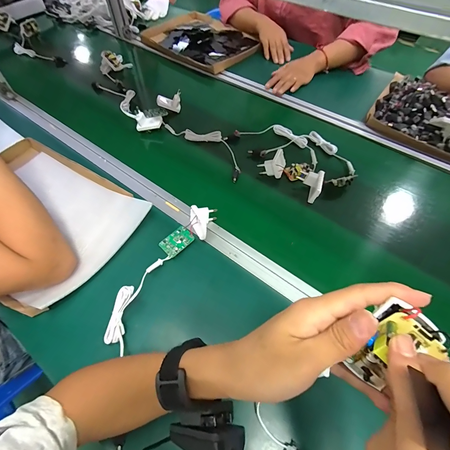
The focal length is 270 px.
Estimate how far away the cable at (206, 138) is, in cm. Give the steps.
Edges: (163, 122), (237, 180)
True size ≈ 21.5 cm
Apparent size = √((237 - 163)² + (180 - 122)²) = 94 px
Distance from the camera = focal length × true size / apparent size = 270 × 21.5 / 94 = 61.8 cm
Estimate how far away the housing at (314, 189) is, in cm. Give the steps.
Edges: (319, 171), (312, 204)
True size ≈ 6.6 cm
Apparent size = √((319 - 312)² + (204 - 171)²) = 34 px
Distance from the camera = focal length × true size / apparent size = 270 × 6.6 / 34 = 52.4 cm
